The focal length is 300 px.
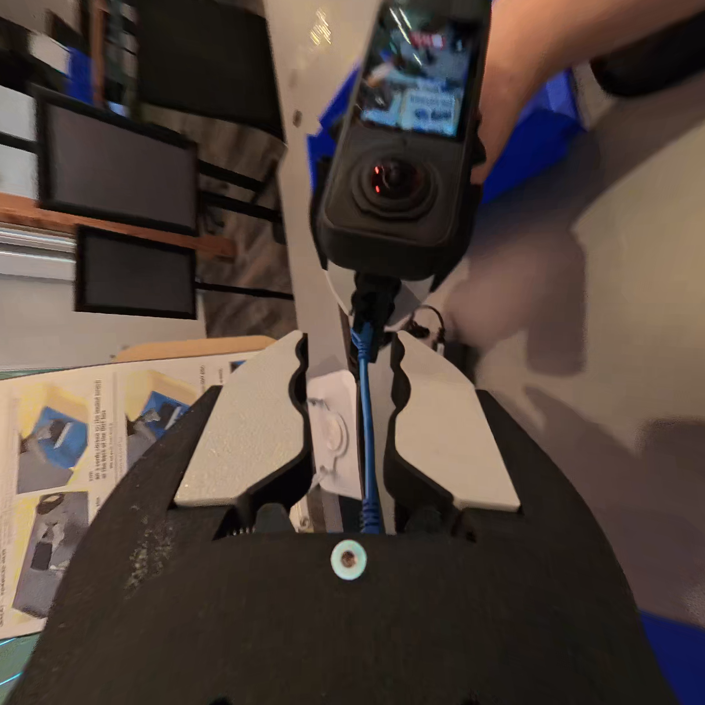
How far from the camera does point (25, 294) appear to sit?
9.825ft

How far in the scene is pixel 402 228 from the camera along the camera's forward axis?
0.089 m

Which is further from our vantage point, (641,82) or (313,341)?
(313,341)

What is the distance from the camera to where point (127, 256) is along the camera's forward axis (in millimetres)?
896

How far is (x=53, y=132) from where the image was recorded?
24.77 inches

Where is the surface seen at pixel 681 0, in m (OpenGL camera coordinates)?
(0.187, 0.200, -0.168)

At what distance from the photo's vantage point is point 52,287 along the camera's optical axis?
313.9 cm

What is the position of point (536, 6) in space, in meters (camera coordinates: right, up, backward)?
(0.099, 0.185, -0.158)

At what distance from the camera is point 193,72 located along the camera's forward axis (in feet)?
3.017

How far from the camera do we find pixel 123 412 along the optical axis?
1.213 ft

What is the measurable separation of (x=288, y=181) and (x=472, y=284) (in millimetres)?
569

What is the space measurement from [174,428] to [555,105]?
13.84 inches

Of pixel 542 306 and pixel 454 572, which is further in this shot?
pixel 542 306

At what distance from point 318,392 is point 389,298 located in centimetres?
43.1

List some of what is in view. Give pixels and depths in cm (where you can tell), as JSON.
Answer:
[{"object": "blue cord", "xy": [366, 419]}, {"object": "blue bin", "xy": [534, 126], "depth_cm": 23.2}]

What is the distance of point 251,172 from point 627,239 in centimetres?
311.9

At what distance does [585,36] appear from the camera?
6.61 inches

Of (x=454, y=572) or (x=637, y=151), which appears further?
(x=637, y=151)
